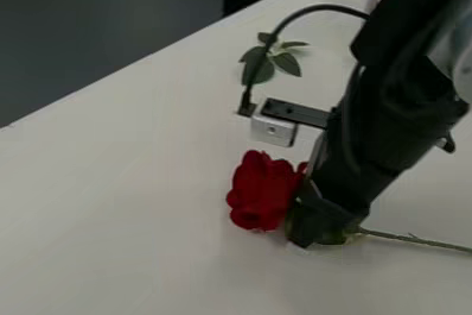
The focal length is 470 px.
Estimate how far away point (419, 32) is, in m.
0.310
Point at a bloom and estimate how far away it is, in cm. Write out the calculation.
Pixel: (263, 189)
Edges: (252, 229), (273, 161)
Size in the image = √((273 − 252)² + (229 − 161)²) = 71 px
Actual size ≈ 7.1 cm
Depth = focal length × actual size / size in the image = 470 × 7.1 / 71 = 47.0 cm
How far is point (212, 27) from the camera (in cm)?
75.8
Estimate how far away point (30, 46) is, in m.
2.062
